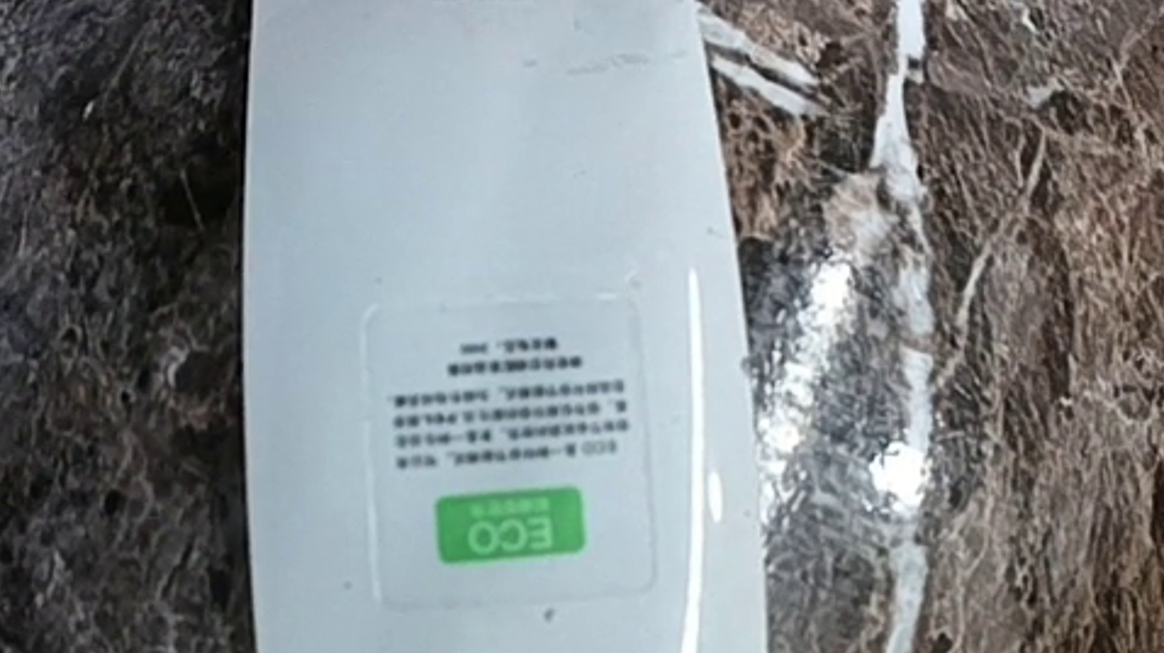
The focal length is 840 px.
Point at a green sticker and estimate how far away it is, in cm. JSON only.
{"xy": [490, 527], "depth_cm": 8.2}
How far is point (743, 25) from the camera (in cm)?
10.9
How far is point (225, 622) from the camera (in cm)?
9.7
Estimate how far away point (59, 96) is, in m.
0.101
